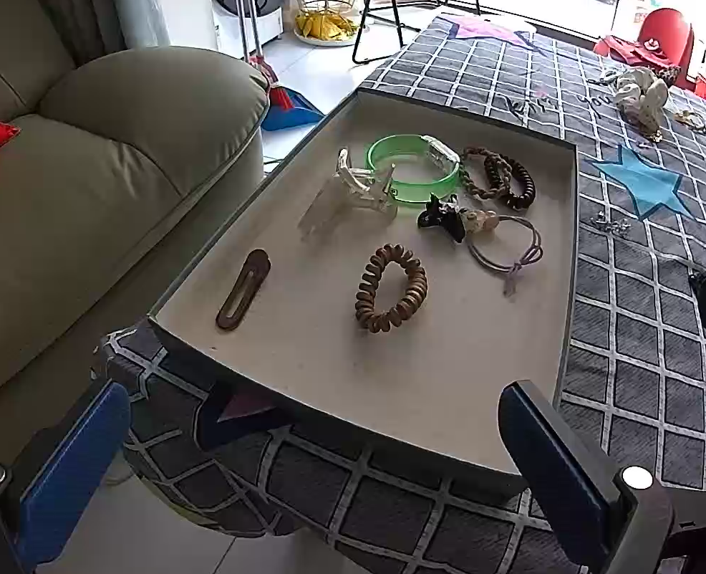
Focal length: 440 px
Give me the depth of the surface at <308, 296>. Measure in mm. 270 mm
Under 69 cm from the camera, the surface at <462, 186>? yes
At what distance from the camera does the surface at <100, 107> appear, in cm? 58.1 cm
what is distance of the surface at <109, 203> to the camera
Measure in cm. 47.5 cm
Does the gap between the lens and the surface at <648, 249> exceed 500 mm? no
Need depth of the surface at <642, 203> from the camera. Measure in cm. 34.7 cm
